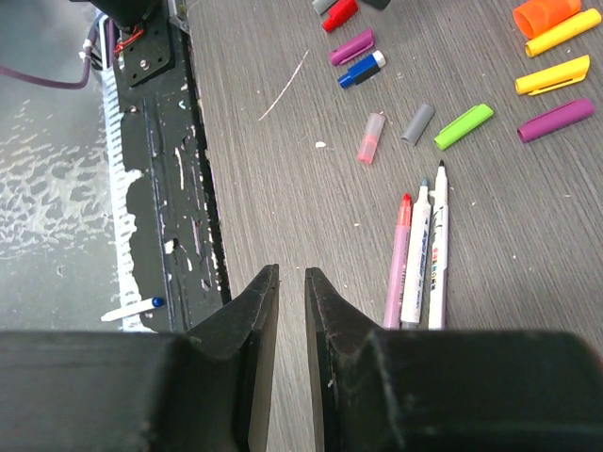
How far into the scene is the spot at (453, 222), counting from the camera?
0.266 m

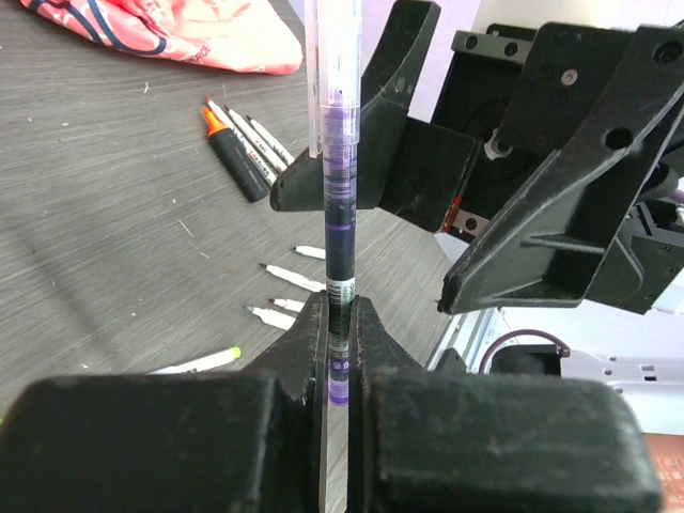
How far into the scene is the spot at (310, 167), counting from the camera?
0.170 m

